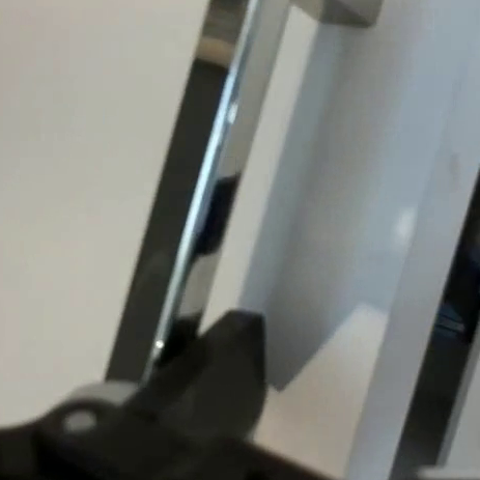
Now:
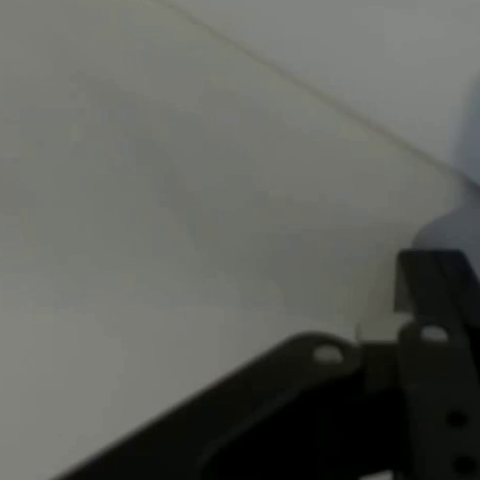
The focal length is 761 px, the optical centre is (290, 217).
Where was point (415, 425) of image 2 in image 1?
on the gripper
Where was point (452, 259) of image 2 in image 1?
on the gripper
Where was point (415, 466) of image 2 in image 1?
on the gripper
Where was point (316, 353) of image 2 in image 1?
on the gripper
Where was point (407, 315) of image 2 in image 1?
on the gripper
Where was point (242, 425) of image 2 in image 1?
on the gripper
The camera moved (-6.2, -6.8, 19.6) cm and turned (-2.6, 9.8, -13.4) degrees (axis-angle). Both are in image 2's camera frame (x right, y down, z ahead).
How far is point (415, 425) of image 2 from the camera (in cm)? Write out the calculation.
In image 1: it moves with the camera, so can't triangulate
Estimated depth ≈ 9.6 cm
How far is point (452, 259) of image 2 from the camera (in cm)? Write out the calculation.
In image 1: it moves with the camera, so can't triangulate
Estimated depth ≈ 16.0 cm
